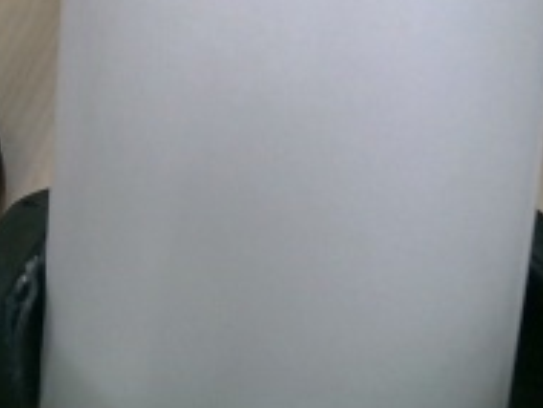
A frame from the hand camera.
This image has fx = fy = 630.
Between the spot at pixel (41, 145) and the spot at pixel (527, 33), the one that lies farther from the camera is the spot at pixel (41, 145).
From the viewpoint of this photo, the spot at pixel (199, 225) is 6 centimetres away.
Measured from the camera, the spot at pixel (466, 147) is 7 centimetres away.
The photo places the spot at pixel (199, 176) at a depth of 6 centimetres.
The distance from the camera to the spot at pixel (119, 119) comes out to 6 centimetres.
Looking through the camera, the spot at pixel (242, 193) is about 6 centimetres away.
